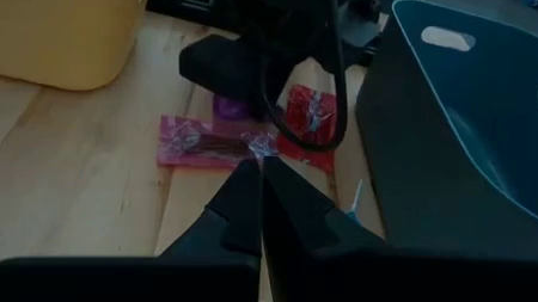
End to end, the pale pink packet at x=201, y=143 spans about 10.7 cm.
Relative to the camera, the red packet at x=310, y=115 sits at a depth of 40.6 cm.
